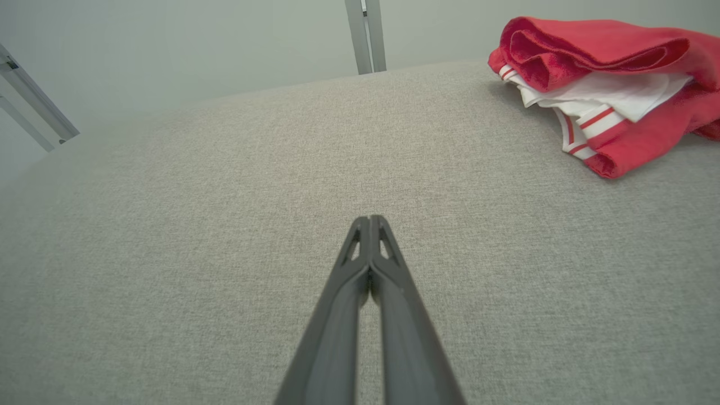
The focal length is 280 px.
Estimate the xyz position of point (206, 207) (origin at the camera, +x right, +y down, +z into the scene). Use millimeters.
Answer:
(-137, 6, 248)

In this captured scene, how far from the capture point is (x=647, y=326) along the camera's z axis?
0.449 ft

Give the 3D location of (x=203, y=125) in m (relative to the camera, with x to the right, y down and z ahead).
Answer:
(-0.213, -0.105, 0.378)

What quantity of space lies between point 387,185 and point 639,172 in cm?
18.6

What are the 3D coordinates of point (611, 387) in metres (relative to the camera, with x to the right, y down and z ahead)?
(0.122, 0.090, 0.126)

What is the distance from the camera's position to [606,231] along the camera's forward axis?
17.1 centimetres

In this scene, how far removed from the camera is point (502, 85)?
31.3 cm

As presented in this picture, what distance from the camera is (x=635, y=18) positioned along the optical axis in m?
0.58

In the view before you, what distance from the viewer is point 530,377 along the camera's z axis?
5.30 inches

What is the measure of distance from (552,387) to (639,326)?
59 mm

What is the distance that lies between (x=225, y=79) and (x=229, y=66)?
0.04 meters

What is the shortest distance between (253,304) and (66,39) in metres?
1.01

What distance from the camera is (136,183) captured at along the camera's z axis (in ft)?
0.98

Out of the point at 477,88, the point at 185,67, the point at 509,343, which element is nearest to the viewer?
the point at 509,343

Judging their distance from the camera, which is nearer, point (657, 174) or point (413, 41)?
point (657, 174)

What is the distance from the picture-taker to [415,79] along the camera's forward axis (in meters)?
0.37

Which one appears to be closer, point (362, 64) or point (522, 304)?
point (522, 304)

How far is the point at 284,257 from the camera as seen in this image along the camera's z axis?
0.20 m

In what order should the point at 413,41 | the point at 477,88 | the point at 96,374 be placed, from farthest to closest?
the point at 413,41, the point at 477,88, the point at 96,374

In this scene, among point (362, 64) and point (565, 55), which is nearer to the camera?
point (565, 55)

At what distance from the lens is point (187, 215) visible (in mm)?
245

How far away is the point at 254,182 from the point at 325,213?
87 millimetres

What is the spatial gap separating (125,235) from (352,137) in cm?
22.8
